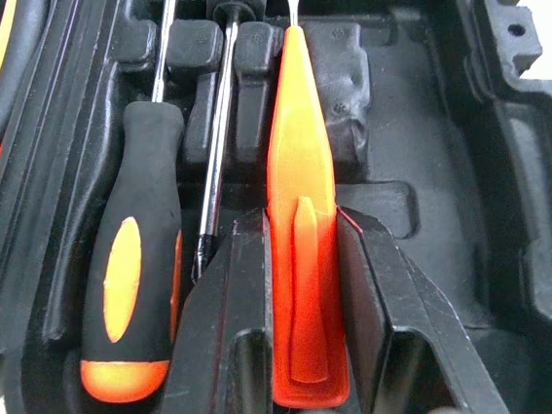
The distance from the camera to the slim orange screwdriver located at (300, 258) is 9 cm.
From where the picture was taken, point (162, 161) is about 10 cm away.
Between the orange-and-black handle located at (132, 287) and point (490, 73), the distance is 12 cm.
Looking at point (259, 312) and point (31, 205), the camera sits closer to point (259, 312).
